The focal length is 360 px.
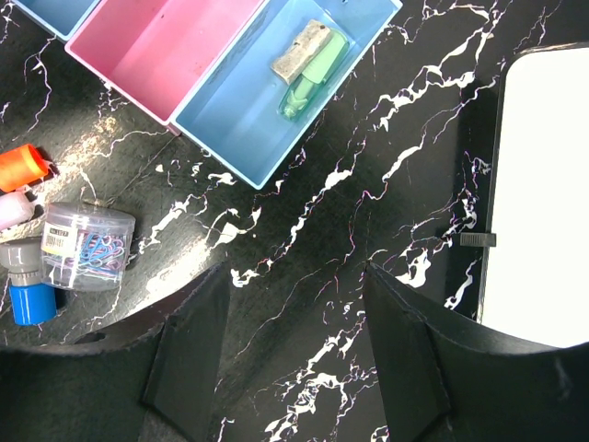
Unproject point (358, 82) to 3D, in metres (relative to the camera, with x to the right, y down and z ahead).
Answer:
(0.055, -0.130, 0.329)

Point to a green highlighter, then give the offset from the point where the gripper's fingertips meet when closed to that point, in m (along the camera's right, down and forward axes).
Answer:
(314,78), offset (0.015, -0.142, 0.154)

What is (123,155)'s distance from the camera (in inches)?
11.71

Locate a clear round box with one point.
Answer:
(87,244)

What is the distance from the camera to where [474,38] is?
34.6cm

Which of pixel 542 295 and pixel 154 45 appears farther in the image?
pixel 542 295

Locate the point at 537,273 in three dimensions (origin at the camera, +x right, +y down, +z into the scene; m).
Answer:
(0.215, 0.043, 0.321)

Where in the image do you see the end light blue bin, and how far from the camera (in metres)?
(243, 123), 0.309 metres

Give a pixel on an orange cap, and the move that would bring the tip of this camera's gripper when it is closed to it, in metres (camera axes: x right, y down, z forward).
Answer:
(20, 166), offset (-0.208, -0.064, 0.120)

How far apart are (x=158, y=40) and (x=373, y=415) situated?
1.313 feet

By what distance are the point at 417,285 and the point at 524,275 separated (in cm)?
9.5

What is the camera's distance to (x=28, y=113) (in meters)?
0.281

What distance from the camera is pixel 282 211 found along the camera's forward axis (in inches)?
12.90

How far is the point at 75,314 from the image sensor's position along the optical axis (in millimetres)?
303

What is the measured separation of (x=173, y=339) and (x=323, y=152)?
0.267 meters

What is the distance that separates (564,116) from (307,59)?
8.85 inches

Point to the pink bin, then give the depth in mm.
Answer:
(156,40), 289 mm

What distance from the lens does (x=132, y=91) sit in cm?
28.9

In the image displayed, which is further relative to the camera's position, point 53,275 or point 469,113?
point 469,113

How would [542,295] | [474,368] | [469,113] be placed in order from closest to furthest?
[474,368] < [542,295] < [469,113]

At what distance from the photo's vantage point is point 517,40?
1.163 ft

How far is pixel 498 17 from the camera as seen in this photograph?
348 mm
